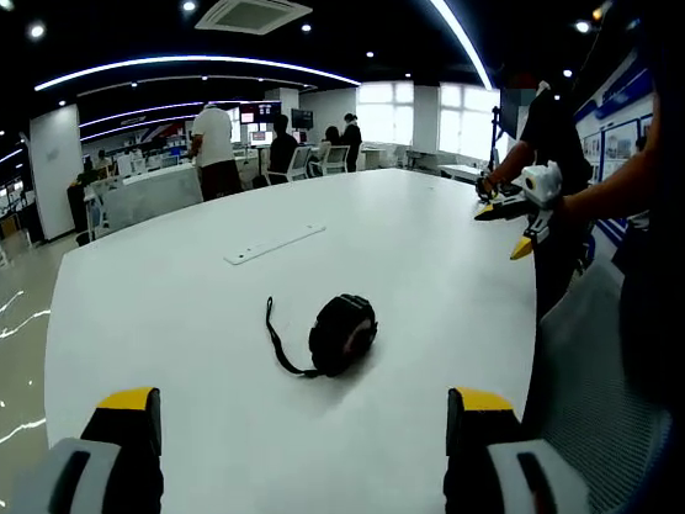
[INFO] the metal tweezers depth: can't see any metal tweezers
